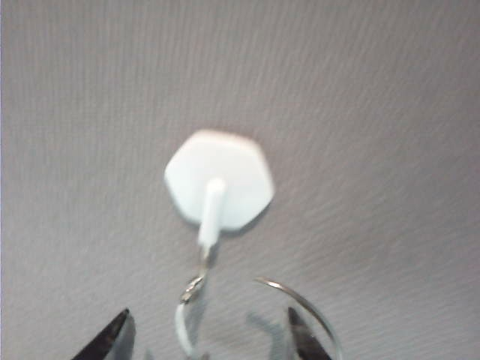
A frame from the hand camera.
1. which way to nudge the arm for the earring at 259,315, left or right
right
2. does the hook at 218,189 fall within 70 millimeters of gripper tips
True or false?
true
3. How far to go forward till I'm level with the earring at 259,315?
approximately 0.5 inches
